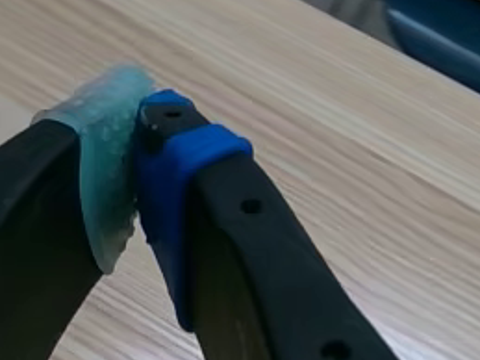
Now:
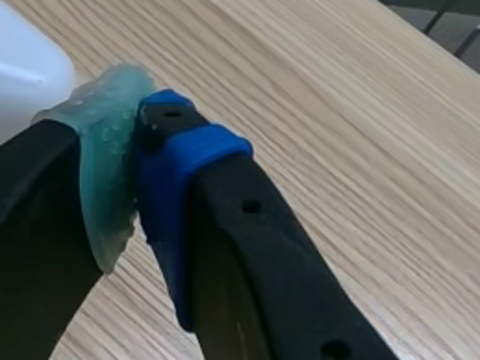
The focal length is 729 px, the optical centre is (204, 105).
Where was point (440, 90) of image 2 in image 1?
[302, 37]
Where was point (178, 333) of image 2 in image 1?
hidden
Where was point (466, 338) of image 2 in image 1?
[346, 250]
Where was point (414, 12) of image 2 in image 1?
out of view
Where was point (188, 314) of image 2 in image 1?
on the gripper
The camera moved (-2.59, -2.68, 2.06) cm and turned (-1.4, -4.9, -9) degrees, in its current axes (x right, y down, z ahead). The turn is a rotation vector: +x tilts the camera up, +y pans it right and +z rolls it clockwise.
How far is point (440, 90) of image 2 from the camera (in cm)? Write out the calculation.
Same point in image 1: (302, 37)
Lens distortion: small
Corrected for the turn = (302, 37) rotated by (1.4, 4.9, 9) degrees = (378, 39)
Parallax in x = 378 - 440 = -62 px
Pixels from centre = 378 - 204 = 174 px
Depth = (focal length · move right - pixels from centre · move ahead) / parallax = (729 · (-2.59) - 174 · 2.06) / (-62) = (-1888.11 - 358.44) / (-62) = -2246.55 / (-62) = 36.2 cm
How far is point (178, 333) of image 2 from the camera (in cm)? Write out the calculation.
Same point in image 1: hidden, so can't triangulate
Depth ≈ 25.7 cm
